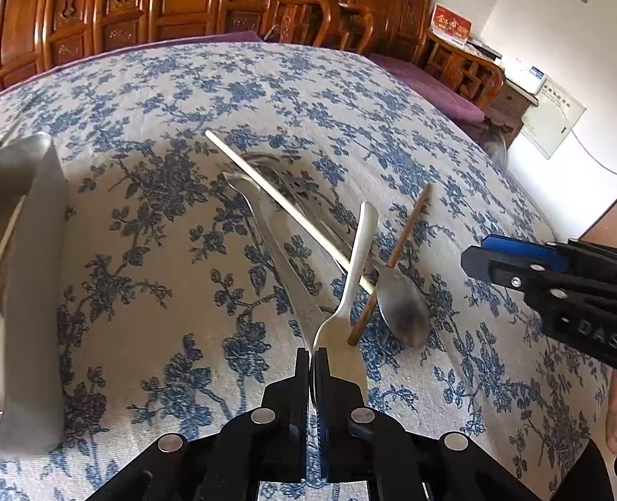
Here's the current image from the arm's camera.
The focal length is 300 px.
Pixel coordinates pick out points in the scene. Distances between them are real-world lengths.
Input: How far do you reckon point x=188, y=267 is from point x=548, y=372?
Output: 292mm
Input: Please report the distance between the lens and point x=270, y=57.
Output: 444mm
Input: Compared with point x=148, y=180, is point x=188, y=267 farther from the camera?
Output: Nope
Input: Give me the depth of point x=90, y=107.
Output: 260mm
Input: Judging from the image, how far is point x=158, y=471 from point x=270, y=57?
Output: 558mm
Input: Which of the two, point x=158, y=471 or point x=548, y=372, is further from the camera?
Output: Point x=548, y=372
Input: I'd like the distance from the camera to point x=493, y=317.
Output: 198mm
